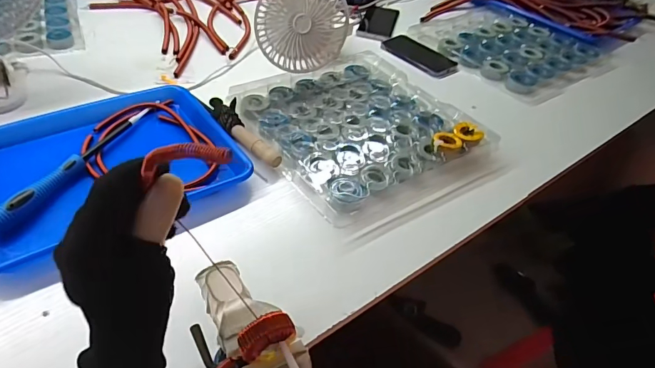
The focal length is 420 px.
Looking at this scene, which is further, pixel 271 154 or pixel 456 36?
pixel 456 36

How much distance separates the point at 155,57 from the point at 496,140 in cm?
63.4

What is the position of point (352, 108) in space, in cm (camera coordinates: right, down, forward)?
(3.6, -11.8, 68.2)

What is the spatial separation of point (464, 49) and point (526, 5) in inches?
11.82

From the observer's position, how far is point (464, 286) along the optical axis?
1339 millimetres

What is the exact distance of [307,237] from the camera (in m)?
0.53

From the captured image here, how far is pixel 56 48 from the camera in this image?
2.403 feet

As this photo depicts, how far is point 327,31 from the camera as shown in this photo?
700mm

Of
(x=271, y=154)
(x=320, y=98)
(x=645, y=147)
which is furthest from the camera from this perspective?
(x=645, y=147)

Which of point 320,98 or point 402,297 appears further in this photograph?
point 402,297

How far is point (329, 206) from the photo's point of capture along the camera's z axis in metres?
0.53

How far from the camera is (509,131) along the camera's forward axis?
30.79 inches

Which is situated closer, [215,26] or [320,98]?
[320,98]

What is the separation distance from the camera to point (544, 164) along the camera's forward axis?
789mm

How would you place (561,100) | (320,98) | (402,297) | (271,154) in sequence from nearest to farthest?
(271,154) < (320,98) < (561,100) < (402,297)

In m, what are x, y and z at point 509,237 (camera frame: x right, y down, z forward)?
(0.534, 0.165, 1.357)

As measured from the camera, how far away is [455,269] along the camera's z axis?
4.466 feet

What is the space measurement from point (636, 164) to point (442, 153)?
1.838ft

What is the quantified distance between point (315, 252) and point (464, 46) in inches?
23.95

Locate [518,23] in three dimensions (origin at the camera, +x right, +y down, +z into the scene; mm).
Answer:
(421, -362, 1043)

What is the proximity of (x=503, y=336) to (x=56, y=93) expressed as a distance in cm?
127.8

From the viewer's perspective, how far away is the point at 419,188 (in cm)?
57.8

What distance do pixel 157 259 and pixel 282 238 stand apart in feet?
0.96
